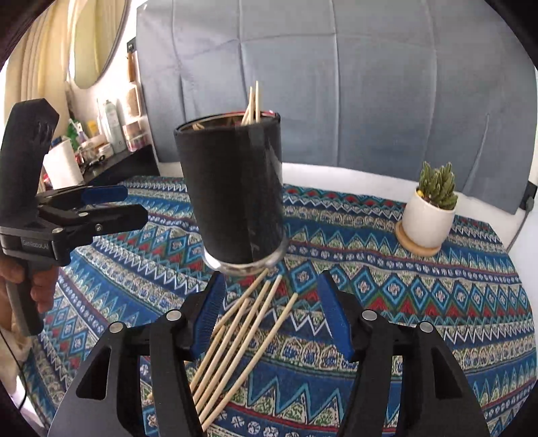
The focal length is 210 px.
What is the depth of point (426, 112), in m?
0.279
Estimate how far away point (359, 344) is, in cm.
6.0
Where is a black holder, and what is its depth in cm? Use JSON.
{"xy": [235, 192], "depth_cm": 17.8}
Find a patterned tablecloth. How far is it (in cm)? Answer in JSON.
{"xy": [420, 303], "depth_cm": 17.4}
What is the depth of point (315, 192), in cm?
36.8
